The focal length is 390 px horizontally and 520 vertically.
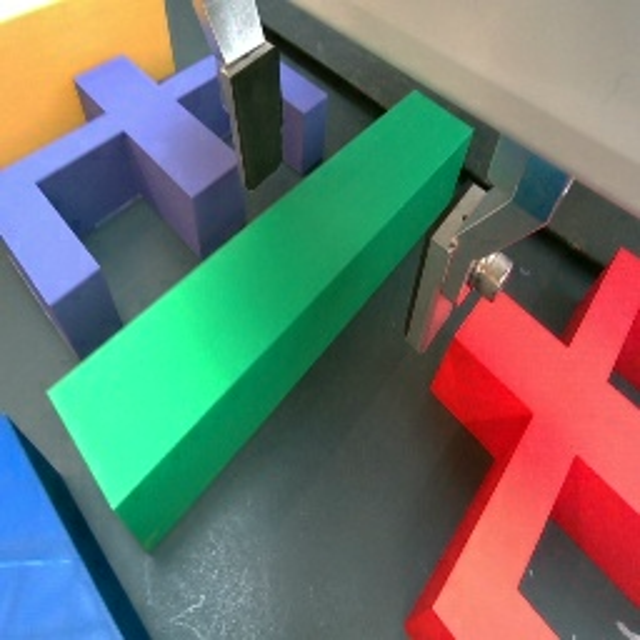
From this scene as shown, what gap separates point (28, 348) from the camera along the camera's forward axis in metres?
0.163

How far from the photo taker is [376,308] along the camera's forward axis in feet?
0.611

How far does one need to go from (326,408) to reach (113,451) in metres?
0.080

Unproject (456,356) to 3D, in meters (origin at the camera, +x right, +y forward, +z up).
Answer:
(0.055, 0.148, -0.010)

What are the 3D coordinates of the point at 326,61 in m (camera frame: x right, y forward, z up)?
(0.009, 0.266, 0.133)

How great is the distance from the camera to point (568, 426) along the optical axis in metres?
0.131

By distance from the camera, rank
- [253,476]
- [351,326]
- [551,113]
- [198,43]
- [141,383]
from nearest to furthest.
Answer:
[551,113] < [141,383] < [253,476] < [351,326] < [198,43]

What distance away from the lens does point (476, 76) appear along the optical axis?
2.46 inches

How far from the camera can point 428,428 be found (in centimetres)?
16.0

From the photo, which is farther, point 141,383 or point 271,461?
point 271,461

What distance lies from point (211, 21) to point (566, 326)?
0.186m

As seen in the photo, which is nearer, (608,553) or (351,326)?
(608,553)

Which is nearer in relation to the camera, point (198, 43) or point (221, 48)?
point (221, 48)

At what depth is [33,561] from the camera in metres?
0.095

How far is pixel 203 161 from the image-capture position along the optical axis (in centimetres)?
17.9

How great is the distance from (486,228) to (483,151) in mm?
143

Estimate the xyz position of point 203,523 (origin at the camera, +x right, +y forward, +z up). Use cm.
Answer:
(-3.8, 13.7, -5.4)

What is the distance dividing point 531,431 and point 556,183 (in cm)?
6.9

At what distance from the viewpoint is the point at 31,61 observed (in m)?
0.193

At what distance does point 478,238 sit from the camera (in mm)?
106

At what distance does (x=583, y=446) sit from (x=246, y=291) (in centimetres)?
12.0

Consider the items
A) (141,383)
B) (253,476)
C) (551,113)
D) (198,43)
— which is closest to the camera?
(551,113)

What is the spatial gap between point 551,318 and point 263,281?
146mm
